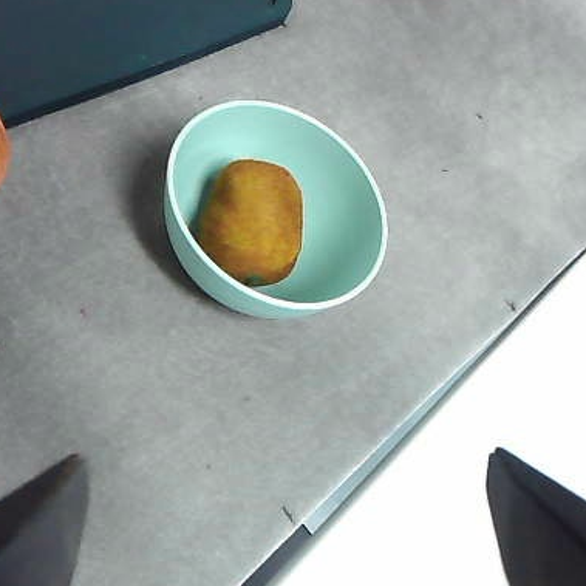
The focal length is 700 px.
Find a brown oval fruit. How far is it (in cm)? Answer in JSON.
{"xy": [249, 231], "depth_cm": 34.7}
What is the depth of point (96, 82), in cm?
39.4
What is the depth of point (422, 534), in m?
0.370
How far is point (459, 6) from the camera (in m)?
0.587
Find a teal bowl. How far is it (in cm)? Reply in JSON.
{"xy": [345, 228], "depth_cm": 39.0}
